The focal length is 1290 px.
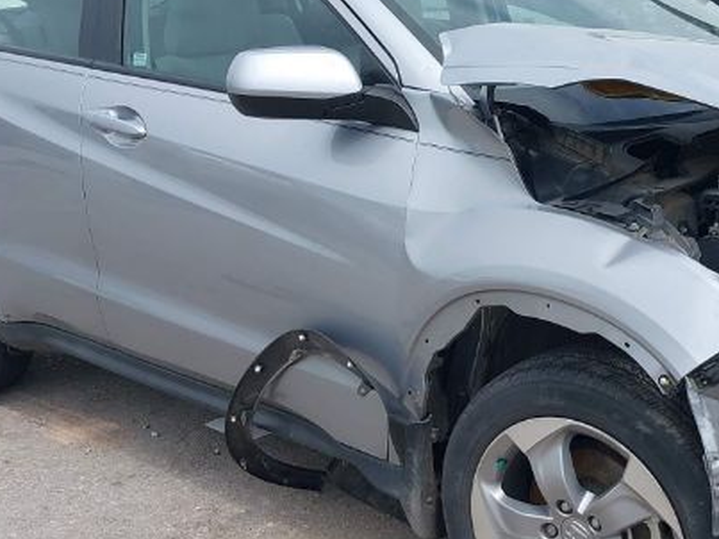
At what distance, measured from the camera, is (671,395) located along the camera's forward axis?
9.04ft

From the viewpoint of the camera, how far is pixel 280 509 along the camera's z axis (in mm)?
4149

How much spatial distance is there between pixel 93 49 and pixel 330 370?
1.41 meters

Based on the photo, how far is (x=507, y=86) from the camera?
123 inches

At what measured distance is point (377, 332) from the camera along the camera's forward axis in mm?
3335

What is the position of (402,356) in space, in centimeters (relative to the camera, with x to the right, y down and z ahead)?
(11, 22, 329)

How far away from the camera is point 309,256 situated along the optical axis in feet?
11.3

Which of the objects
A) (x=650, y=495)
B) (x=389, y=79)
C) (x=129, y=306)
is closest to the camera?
(x=650, y=495)

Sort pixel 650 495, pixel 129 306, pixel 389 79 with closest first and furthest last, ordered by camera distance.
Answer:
1. pixel 650 495
2. pixel 389 79
3. pixel 129 306

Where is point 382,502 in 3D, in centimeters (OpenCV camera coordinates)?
(6, 63, 352)

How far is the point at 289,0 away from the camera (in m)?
3.67

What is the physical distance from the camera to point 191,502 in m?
4.22

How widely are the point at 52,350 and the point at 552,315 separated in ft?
7.36

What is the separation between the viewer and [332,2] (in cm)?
350

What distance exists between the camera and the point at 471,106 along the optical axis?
3183 mm

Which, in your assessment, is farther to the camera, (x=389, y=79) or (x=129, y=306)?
(x=129, y=306)

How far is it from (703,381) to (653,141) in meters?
0.82

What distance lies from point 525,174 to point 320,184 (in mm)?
598

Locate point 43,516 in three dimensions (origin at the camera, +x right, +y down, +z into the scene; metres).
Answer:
(-0.99, 0.78, 4.20)

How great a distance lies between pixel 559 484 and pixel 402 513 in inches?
24.2

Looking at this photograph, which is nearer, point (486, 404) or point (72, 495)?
point (486, 404)

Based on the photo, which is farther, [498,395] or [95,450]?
[95,450]

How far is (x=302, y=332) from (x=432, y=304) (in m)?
0.44
